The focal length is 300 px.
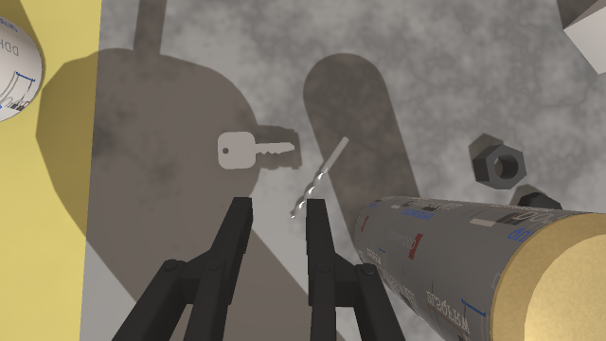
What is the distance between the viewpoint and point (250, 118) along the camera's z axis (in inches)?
7.69

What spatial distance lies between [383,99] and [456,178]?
2.88 inches

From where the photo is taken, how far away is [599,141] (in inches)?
8.41

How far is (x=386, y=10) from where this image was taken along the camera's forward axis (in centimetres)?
20.6

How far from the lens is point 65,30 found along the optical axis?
190 mm

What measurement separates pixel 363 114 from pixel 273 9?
0.092 metres

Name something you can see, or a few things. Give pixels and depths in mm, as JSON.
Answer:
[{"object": "nut", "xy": [508, 164], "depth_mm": 201}, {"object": "can", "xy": [490, 267], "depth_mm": 73}, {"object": "key", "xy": [244, 150], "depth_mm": 191}]

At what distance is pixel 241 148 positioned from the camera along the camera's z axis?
19.1cm

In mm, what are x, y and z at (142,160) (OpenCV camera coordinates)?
(-101, -6, 189)

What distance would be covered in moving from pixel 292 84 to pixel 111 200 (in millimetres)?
135

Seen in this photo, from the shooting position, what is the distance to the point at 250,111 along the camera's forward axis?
0.196 m

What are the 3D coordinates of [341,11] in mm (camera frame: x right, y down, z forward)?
(26, -107, 204)

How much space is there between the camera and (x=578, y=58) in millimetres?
216

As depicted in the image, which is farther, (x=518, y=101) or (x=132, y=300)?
(x=518, y=101)

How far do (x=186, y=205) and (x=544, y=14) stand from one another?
11.09 inches

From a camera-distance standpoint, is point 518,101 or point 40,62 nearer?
point 40,62

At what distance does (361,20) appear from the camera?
205 mm
